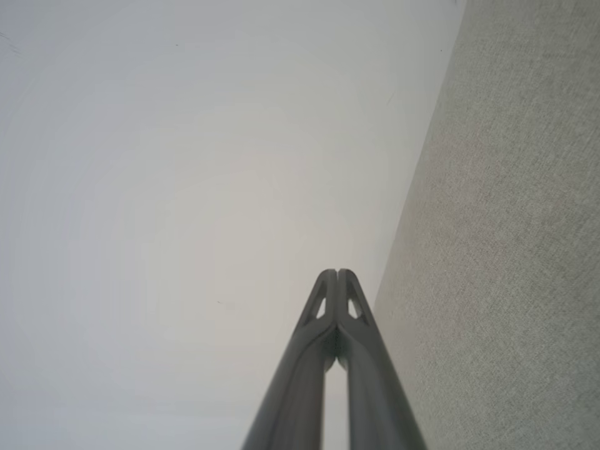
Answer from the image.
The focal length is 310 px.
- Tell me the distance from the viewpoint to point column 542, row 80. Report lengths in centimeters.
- Point column 542, row 80 sits about 16.1 centimeters away.
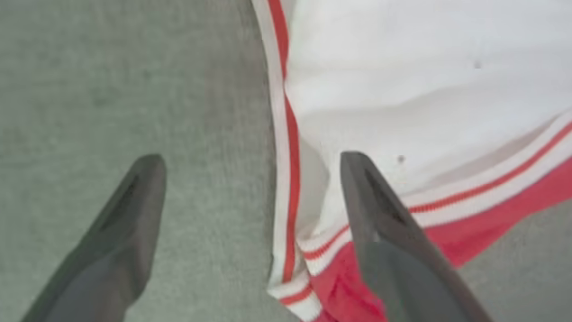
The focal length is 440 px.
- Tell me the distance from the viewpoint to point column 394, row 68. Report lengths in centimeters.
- Point column 394, row 68 sits about 14.9 centimeters away.
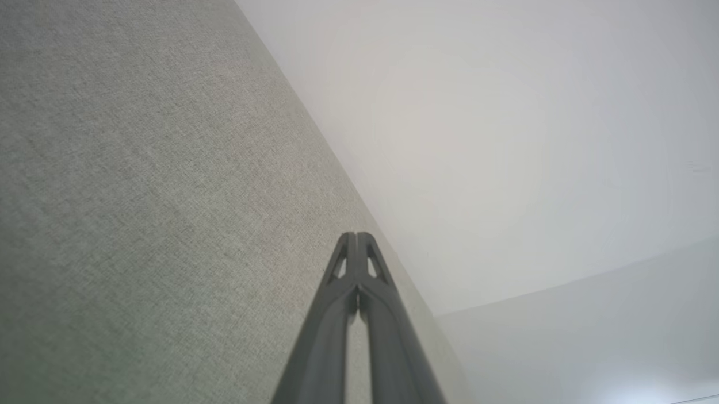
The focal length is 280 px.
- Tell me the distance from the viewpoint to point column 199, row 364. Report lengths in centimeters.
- Point column 199, row 364 sits about 16.3 centimeters away.
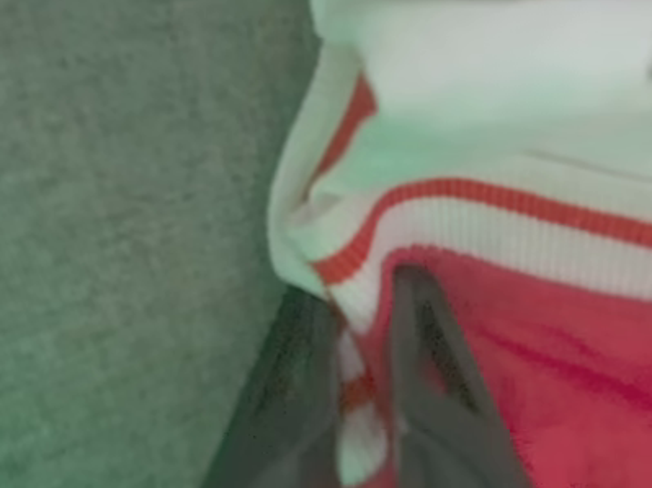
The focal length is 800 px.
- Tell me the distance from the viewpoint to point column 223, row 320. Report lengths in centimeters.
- Point column 223, row 320 sits about 9.0 centimeters away.
